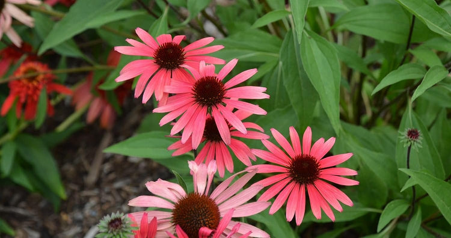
Before the grasp: does the broad green leaf at x=323, y=74 fit within a 0.014 m grip aperture? Return a boolean. False
How wide is the coneflower bloom at x=210, y=101, for grasping purposes? Around 0.088 m.
Let me know the depth of the pale pink petal at x=150, y=202. Around 0.557 m.
Quick one: is the cone disc floret at x=169, y=56 under 0.012 m wide? Return a boolean. False
How long is the pink petal at x=339, y=180, measured along its longest visible side? Around 0.030 m.
Would you mind estimating how wide the pale pink petal at x=150, y=202 is? Around 0.008 m.
From the image, estimate how long the pale pink petal at x=150, y=202 really is. Around 0.034 m.
Can I get the width of the pink petal at x=339, y=180? Around 0.006 m.
